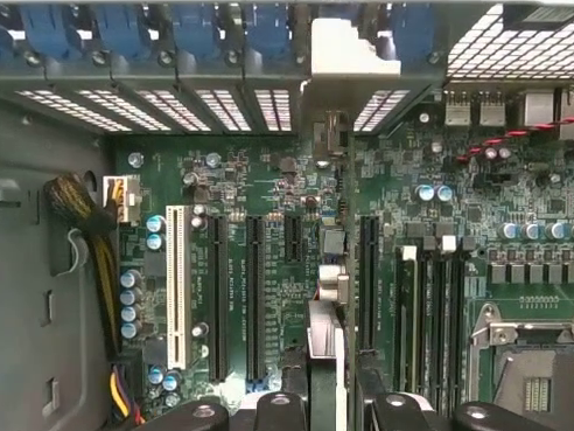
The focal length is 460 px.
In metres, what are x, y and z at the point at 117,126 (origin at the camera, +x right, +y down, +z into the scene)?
(-0.082, -0.043, 0.225)

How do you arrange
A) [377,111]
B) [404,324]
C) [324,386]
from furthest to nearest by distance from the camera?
[404,324], [377,111], [324,386]

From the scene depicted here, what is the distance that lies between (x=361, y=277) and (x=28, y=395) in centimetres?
16.2

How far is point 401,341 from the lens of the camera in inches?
9.58

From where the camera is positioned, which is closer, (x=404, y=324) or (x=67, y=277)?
(x=67, y=277)

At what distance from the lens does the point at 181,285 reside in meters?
0.242

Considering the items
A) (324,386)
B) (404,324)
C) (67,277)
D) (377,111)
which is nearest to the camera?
(324,386)

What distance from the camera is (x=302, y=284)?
250 mm

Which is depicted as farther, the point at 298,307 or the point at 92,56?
the point at 298,307

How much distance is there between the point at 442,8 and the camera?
12.0cm

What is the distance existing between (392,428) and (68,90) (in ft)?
0.472

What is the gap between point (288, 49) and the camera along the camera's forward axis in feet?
0.454

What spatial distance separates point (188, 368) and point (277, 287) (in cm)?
6.5

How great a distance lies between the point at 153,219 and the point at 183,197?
0.064 feet

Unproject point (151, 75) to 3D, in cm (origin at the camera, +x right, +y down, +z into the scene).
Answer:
(-4.2, -4.3, 14.3)

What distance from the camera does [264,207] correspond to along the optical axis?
251 millimetres

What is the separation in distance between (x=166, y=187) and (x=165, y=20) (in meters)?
0.129

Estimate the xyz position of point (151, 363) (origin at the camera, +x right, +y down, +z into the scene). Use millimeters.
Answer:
(-74, 81, 249)

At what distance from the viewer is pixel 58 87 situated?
15.3 centimetres

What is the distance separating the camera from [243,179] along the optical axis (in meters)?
0.250

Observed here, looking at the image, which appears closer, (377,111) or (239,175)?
(377,111)

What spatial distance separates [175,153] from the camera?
25.1cm

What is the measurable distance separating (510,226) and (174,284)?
0.180m
